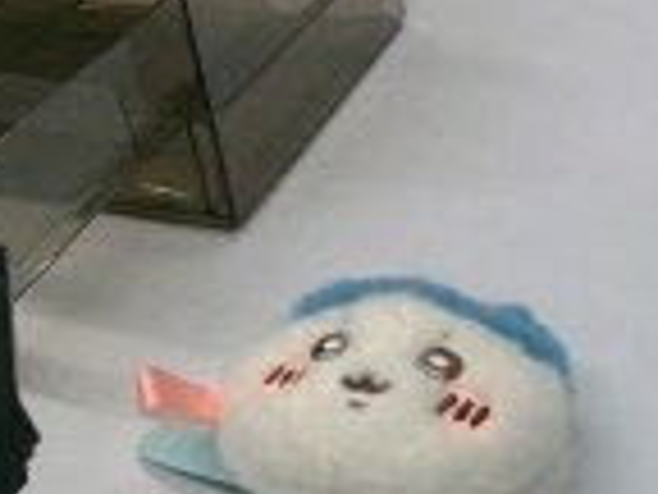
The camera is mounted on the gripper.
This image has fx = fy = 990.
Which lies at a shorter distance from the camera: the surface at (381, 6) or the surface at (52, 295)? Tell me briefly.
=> The surface at (52, 295), by the look of it.
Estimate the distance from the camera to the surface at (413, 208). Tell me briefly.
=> 10.5 inches from the camera.
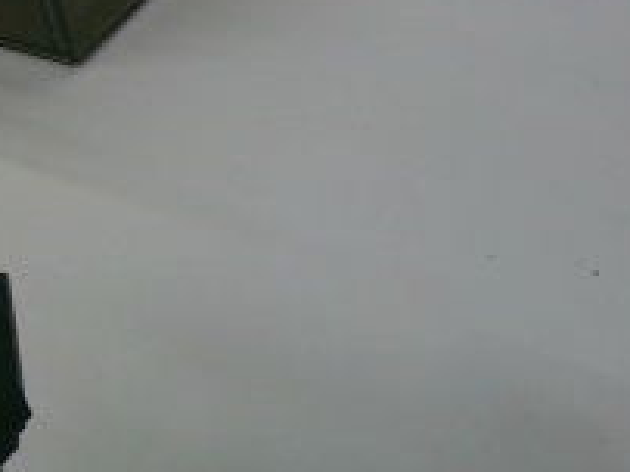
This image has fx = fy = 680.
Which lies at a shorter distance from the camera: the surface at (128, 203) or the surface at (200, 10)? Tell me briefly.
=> The surface at (128, 203), by the look of it.
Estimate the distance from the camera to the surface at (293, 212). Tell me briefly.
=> 7.1 inches from the camera.
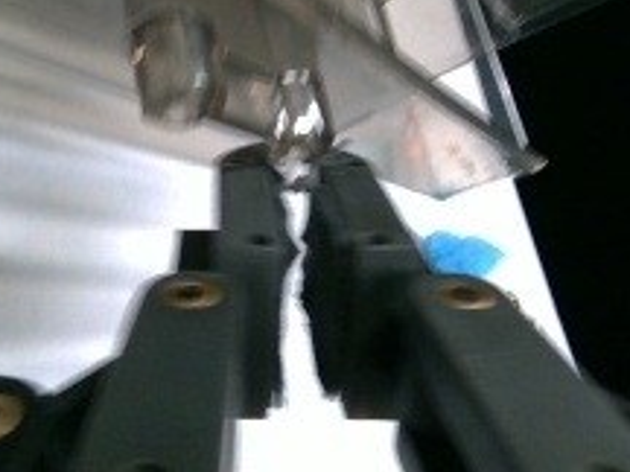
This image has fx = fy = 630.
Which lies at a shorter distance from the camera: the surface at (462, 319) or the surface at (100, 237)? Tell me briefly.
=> The surface at (462, 319), by the look of it.
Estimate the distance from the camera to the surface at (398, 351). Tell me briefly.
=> 3.2 inches from the camera.
